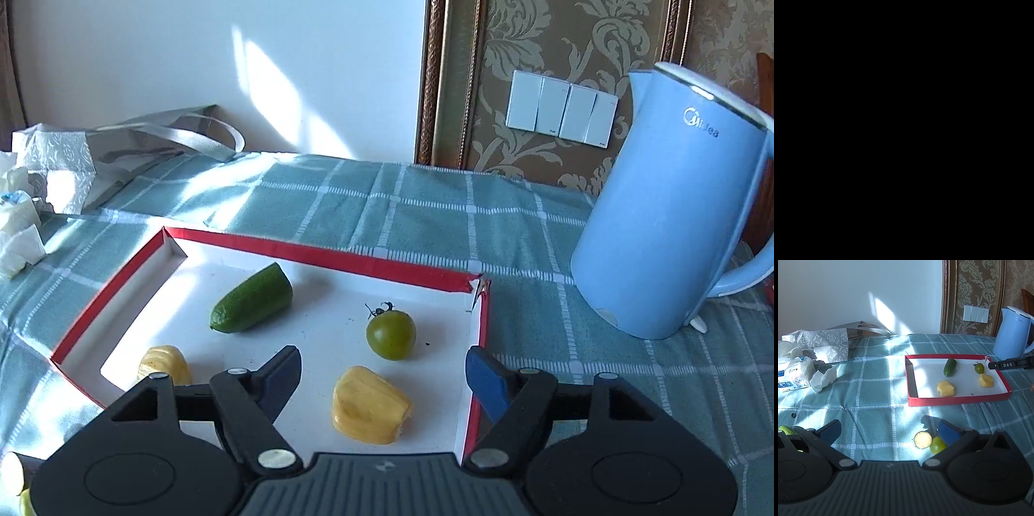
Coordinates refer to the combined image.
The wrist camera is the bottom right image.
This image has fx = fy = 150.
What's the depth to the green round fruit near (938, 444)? approximately 26.0 cm
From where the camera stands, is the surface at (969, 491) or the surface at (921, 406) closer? the surface at (969, 491)
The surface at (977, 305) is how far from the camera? approximately 64.3 cm
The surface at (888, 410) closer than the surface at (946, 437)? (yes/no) no
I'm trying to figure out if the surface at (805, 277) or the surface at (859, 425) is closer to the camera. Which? the surface at (859, 425)
